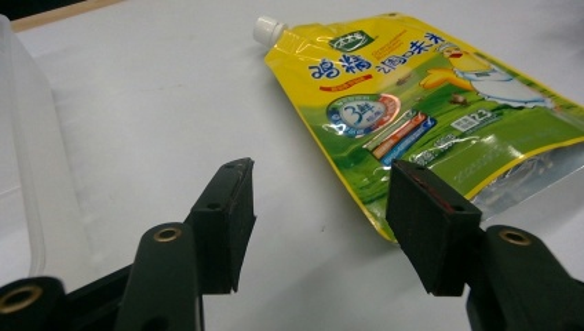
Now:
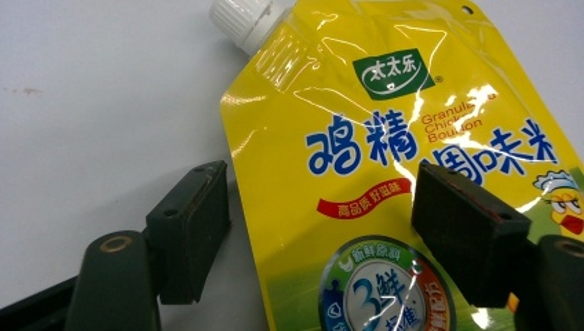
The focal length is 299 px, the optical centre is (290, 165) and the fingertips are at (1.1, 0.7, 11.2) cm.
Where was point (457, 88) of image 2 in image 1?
[388, 37]
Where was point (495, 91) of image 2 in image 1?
[406, 30]
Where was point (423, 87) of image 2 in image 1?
[369, 43]
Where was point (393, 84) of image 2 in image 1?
[351, 46]
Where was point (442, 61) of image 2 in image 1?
[376, 29]
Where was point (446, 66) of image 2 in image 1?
[379, 31]
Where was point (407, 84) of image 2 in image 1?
[359, 44]
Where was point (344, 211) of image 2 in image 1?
[334, 89]
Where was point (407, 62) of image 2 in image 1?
[356, 35]
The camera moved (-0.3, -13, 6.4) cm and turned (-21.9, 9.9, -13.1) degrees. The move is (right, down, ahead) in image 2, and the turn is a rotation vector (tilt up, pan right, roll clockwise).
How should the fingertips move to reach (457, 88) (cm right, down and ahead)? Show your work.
Same point in image 1: (388, 37)
Lens distortion: small
With the camera's turn undone = (388, 37) rotated by (21.9, -9.9, 13.1) degrees = (397, -91)
Disparity in y = -91 - 88 = -179 px
Pixels from centre = -91 - 165 = -256 px
Depth = (focal length · move down - pixels from centre · move ahead) / disparity = (299 · (-13) - (-256) · 6.4) / (-179) = (-3887 - (-1638.4)) / (-179) = -2248.6 / (-179) = 12.6 cm
Right of the camera = (x - centre x) · depth / focal length = (457 - 290) · 12.6 / 299 = 7.0 cm
Down from the camera = (y - centre y) · depth / focal length = (88 - 165) · 12.6 / 299 = -3.2 cm
Offset = (right, down, depth) - fingertips = (7.0, -3.2, 12.6) - (1.1, 0.7, 11.2) = (5.9, -3.9, 1.4) cm
Between the fingers? no
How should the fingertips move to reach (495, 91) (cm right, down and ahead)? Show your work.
Same point in image 1: (406, 30)
Lens distortion: small
With the camera's turn undone = (406, 30) rotated by (21.9, -9.9, 13.1) degrees = (420, -93)
Disparity in y = -93 - 91 = -184 px
Pixels from centre = -93 - 165 = -258 px
Depth = (focal length · move down - pixels from centre · move ahead) / disparity = (299 · (-13) - (-258) · 6.4) / (-184) = (-3887 - (-1651.2)) / (-184) = -2235.8 / (-184) = 12.2 cm
Right of the camera = (x - centre x) · depth / focal length = (495 - 290) · 12.2 / 299 = 8.4 cm
Down from the camera = (y - centre y) · depth / focal length = (91 - 165) · 12.2 / 299 = -3.0 cm
Offset = (right, down, depth) - fingertips = (8.4, -3.0, 12.2) - (1.1, 0.7, 11.2) = (7.3, -3.7, 1.0) cm
Between the fingers? no
